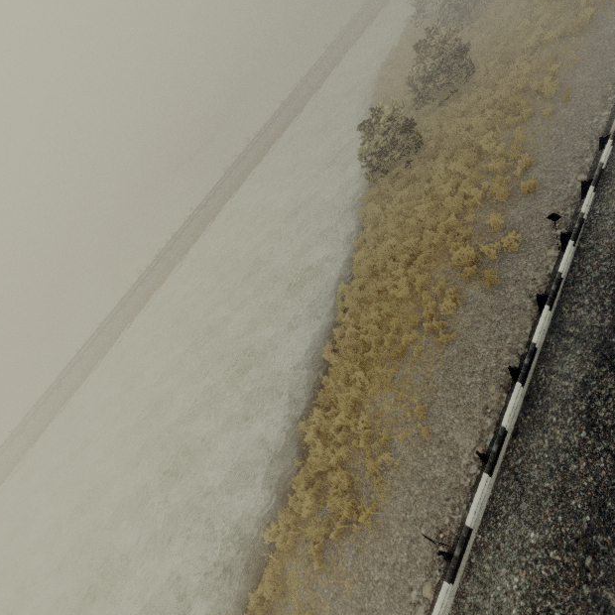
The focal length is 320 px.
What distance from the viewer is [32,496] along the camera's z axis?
21.4m

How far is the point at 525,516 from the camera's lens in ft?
20.2

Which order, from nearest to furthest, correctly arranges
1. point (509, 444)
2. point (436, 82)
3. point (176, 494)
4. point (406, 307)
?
point (509, 444), point (406, 307), point (176, 494), point (436, 82)

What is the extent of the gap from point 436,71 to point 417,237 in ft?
33.4

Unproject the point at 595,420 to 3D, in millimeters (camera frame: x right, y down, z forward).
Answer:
(5661, 2210, 6316)

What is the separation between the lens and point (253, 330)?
1646cm

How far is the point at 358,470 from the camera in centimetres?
873

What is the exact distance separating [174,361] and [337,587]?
619 inches

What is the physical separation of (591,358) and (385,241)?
802cm

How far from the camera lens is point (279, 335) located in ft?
48.8

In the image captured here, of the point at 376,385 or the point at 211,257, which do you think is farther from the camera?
the point at 211,257

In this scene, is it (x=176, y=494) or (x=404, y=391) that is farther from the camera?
(x=176, y=494)

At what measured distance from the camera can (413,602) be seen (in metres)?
6.55

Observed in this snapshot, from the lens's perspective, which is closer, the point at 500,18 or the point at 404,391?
the point at 404,391

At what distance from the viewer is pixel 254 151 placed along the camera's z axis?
1348 inches

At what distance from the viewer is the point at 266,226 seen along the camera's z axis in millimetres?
23040

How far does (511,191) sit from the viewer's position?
11030 mm

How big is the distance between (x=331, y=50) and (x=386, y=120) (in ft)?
114

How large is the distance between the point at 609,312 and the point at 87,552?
2148 cm

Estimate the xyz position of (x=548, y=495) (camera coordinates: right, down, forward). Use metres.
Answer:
(4.58, 3.58, 6.12)

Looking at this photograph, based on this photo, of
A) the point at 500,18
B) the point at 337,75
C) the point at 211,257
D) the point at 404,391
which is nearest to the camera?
the point at 404,391
